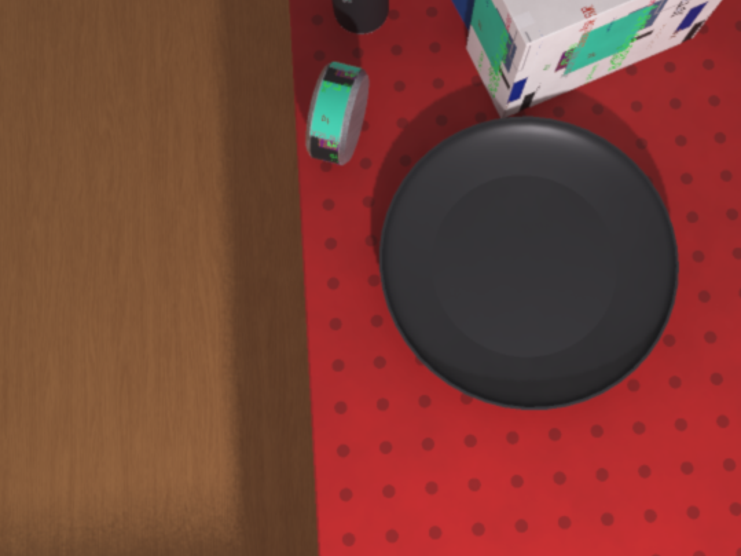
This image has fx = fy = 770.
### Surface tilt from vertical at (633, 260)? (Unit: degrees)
69°

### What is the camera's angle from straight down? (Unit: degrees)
11°

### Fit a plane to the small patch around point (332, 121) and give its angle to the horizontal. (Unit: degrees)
31°

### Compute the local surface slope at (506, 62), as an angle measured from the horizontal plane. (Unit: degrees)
90°

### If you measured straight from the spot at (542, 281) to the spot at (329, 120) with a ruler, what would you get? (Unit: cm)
23.5 cm

